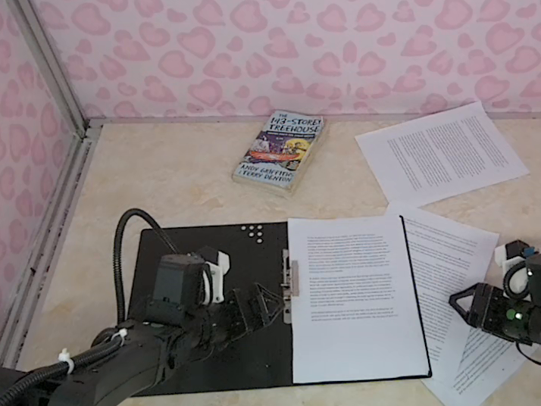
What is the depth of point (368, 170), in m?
1.143
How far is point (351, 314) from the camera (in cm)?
93.8
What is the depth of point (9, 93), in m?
1.025
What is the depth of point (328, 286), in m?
0.974
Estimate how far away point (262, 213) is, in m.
1.080
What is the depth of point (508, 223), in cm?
105.9
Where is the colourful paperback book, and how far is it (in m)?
(276, 156), 1.133 m
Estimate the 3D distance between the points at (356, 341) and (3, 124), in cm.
72.3
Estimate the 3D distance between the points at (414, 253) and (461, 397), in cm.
25.4
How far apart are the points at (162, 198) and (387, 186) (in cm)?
44.1
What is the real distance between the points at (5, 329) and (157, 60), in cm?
56.9
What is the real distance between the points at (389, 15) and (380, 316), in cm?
55.9
